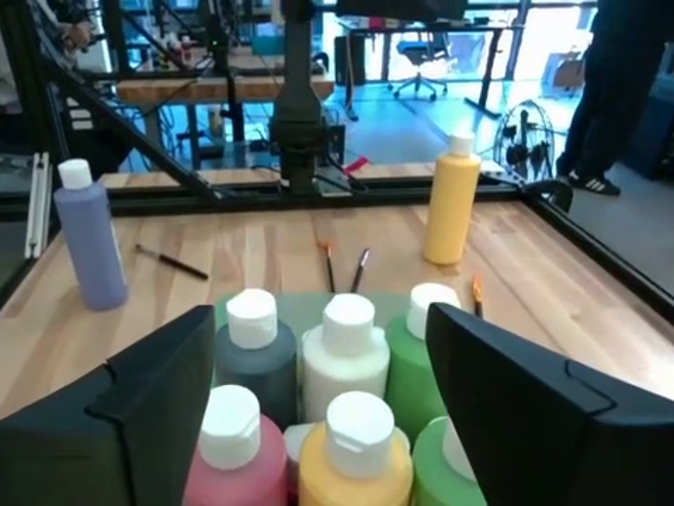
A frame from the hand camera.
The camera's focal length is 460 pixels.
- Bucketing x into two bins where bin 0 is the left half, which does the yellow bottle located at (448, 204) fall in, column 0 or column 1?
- column 1
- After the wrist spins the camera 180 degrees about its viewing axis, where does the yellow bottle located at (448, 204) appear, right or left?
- left
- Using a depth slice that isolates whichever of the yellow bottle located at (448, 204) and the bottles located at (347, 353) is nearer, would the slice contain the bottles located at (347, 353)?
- yes
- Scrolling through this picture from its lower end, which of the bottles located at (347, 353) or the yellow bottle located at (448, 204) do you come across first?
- the bottles
